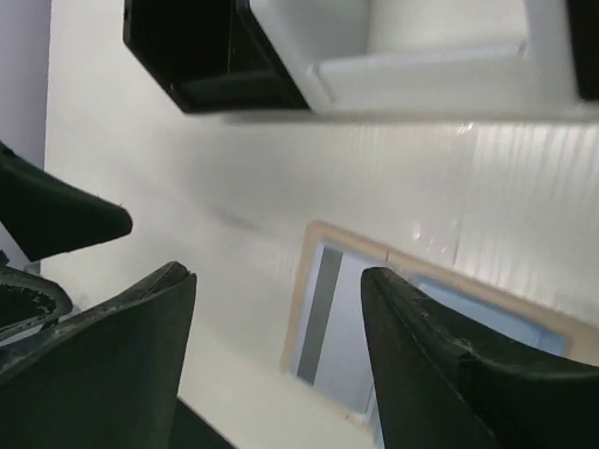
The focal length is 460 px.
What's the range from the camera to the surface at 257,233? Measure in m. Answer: 0.317 m, roughly.
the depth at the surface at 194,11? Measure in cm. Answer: Around 30.2 cm.
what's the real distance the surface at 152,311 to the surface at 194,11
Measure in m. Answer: About 0.262 m, straight-line.
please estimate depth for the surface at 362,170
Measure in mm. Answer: Close to 257 mm.
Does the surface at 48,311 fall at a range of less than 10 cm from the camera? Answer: no
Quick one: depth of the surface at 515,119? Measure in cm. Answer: It's roughly 20.1 cm from the lens.
